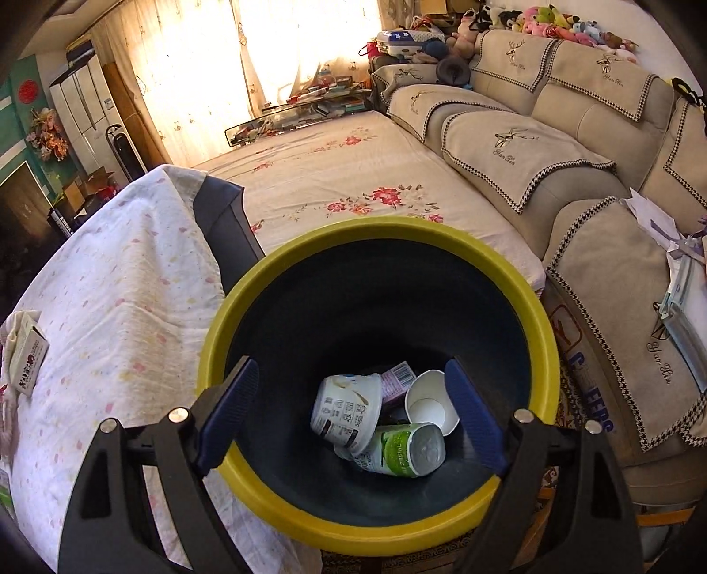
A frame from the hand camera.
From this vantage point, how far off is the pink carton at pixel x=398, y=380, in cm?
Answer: 31.9 cm
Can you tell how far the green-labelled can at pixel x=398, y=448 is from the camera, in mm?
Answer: 207 mm
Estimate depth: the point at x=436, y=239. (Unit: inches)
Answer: 7.9 in
